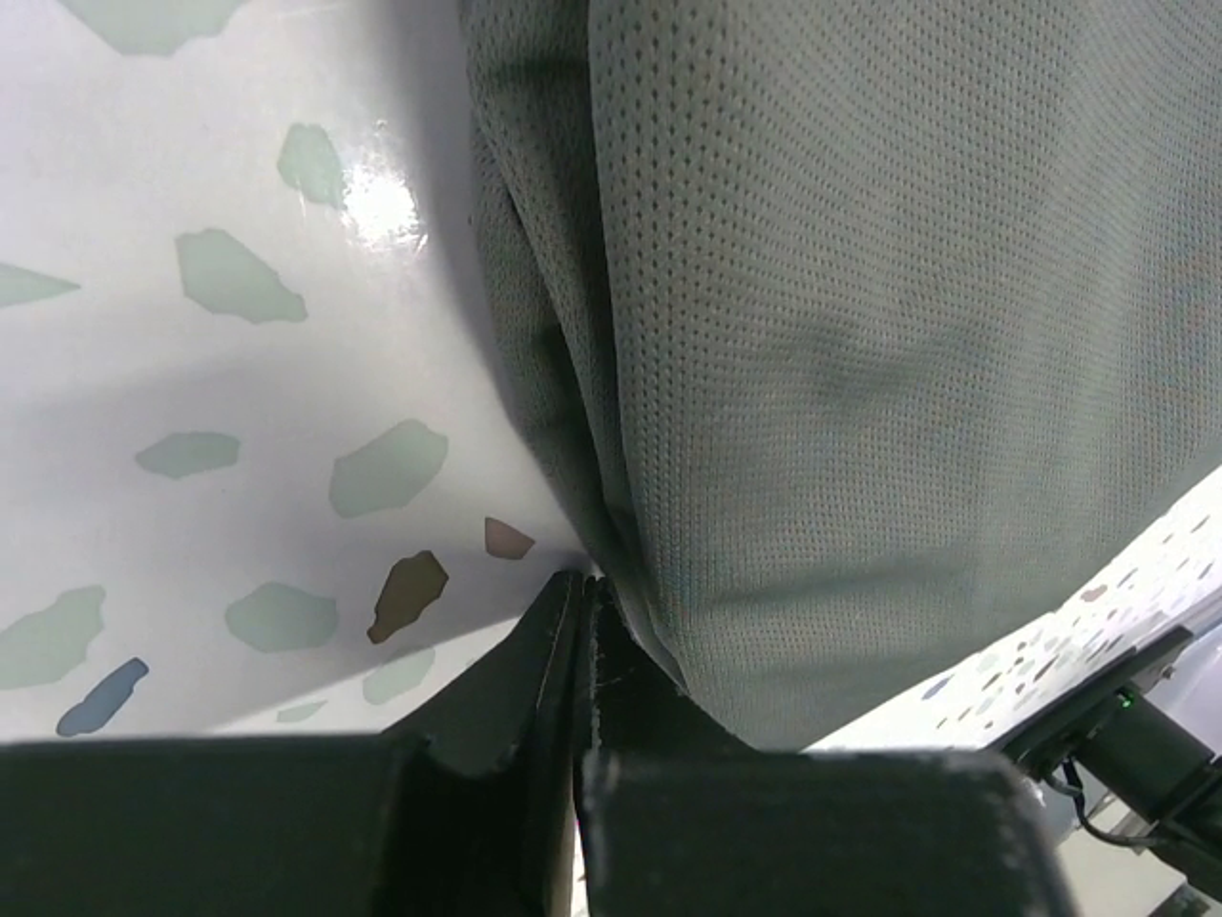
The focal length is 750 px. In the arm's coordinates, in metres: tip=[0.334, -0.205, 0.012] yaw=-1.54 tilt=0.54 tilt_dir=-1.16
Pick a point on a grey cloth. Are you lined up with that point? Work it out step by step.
Grey cloth: at (854, 277)
Where the gripper would land: (575, 577)
Gap right in the image ≈ 0.033 m
Gap up in the image ≈ 0.067 m
Image right, in the arm's axes = (cos(yaw), sin(yaw)) = (cos(-1.54), sin(-1.54)) = (0.031, -1.000)
Image up, in the arm's axes = (-sin(yaw), cos(yaw)) = (1.000, 0.031)
Move = gap right × image right + gap up × image up = 0.033 × (0.031, -1.000) + 0.067 × (1.000, 0.031) = (0.068, -0.031) m
Goal = tip + move = (0.334, -0.205) + (0.068, -0.031) = (0.402, -0.236) m
Distance to move = √(0.068² + (-0.031)²) = 0.075 m
Lined up (within 0.02 m)? 0.075 ≥ 0.02, so no
